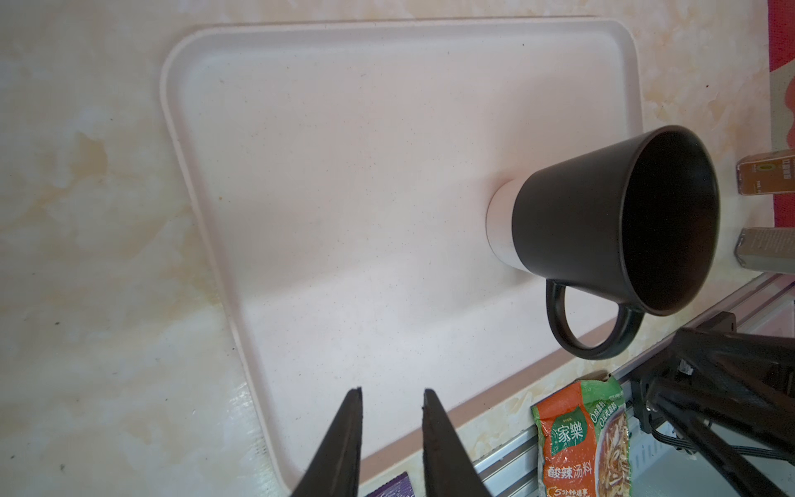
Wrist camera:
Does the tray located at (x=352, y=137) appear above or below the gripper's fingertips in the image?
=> In the image, the tray located at (x=352, y=137) is above the gripper's fingertips.
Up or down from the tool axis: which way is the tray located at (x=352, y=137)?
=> For pointing at the tray located at (x=352, y=137), the required vertical shift in the gripper's frame is up.
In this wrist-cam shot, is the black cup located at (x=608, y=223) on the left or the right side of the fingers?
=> It's right for the black cup located at (x=608, y=223).
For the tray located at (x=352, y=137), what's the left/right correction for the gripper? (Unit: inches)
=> Should be 1 inch left.
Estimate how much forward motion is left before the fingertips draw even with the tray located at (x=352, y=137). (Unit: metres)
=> The tray located at (x=352, y=137) is 0.13 metres ahead.
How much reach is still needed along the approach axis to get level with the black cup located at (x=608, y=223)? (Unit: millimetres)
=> Around 53 millimetres to go.
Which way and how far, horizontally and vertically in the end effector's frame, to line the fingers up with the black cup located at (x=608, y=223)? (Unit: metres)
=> It's 0.10 metres to the right and 0.04 metres up in the gripper's frame.
